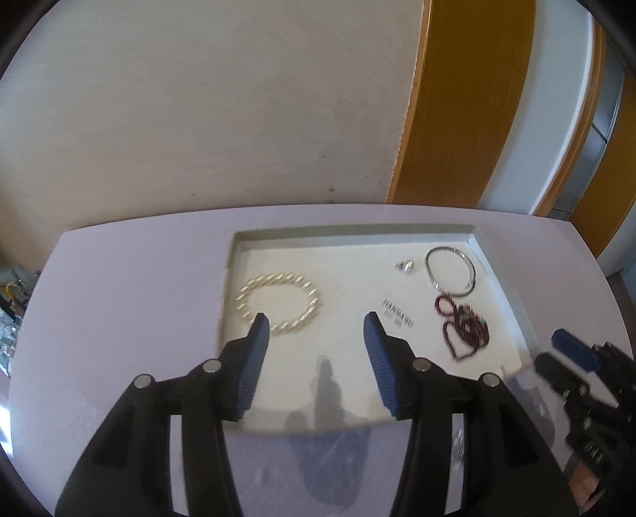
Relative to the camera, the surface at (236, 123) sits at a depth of 24 cm.
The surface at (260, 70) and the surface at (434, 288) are 30 cm apart.
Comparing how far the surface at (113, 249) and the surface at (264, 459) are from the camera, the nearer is the surface at (264, 459).
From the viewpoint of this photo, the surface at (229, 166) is 28 cm away.
